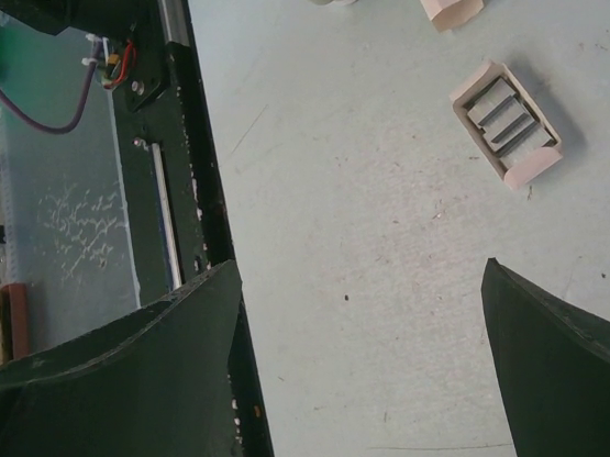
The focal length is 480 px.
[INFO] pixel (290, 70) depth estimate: 36 centimetres
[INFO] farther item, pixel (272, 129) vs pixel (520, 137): Pixel (272, 129)
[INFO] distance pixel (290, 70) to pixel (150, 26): 21 centimetres
